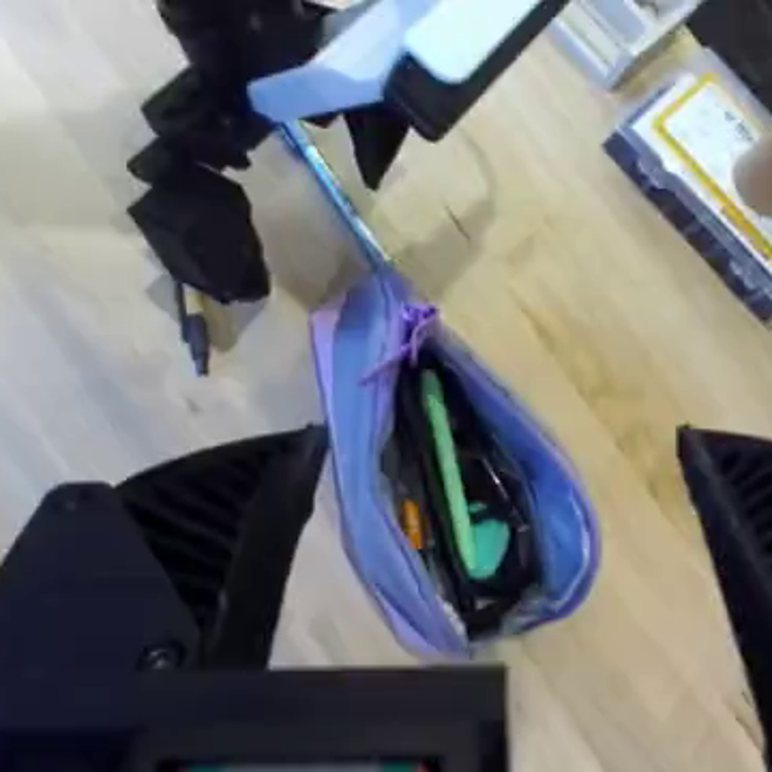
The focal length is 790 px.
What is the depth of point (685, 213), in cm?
59.3
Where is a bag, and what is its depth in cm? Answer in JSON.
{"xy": [384, 344], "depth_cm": 38.4}
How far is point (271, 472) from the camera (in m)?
0.16
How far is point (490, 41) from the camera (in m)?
0.27
